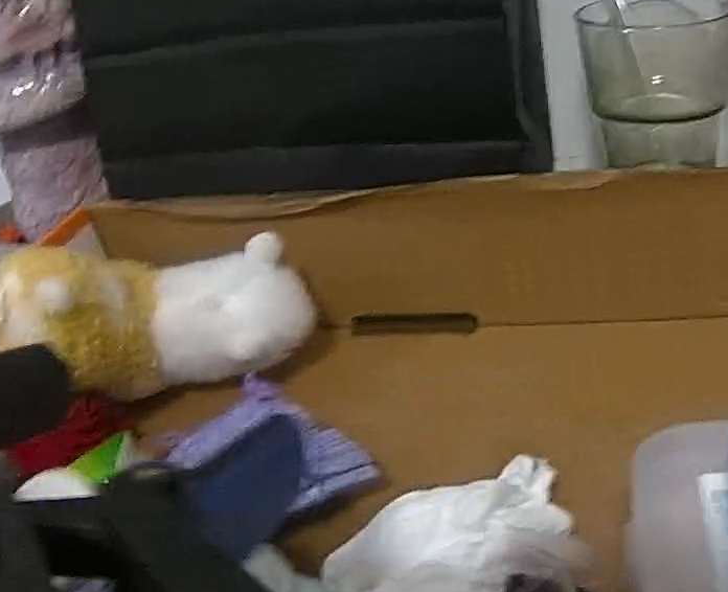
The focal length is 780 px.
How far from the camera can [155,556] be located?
2.97 inches

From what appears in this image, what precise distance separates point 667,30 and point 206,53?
23.9 cm

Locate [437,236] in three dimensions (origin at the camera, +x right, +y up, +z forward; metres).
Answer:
(0.031, 0.025, 0.323)

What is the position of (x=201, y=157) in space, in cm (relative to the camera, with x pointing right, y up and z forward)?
(-9.3, 7.6, 42.7)

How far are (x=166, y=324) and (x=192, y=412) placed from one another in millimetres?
44

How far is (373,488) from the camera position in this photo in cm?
27.5

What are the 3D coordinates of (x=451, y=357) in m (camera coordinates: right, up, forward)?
(0.037, -0.026, 0.328)

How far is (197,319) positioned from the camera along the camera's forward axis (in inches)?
12.20

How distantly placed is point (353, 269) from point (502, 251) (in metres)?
0.07

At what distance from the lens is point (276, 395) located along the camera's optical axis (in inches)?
12.72

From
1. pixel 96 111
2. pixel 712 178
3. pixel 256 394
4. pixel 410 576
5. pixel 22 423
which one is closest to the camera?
pixel 22 423

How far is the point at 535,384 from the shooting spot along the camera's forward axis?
30.3cm

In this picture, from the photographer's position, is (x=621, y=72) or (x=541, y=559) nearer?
(x=541, y=559)

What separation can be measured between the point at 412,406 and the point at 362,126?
0.15m

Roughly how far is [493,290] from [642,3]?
208 mm

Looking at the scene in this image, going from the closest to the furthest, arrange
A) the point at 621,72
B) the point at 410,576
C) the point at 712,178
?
the point at 410,576 → the point at 712,178 → the point at 621,72

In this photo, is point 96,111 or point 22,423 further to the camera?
point 96,111

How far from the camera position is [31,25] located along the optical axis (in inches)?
17.03

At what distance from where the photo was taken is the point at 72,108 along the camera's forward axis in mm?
479

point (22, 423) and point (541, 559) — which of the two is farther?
point (541, 559)

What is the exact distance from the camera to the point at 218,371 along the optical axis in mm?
319

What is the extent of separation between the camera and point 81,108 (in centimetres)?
48.2

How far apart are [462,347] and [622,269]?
0.249ft
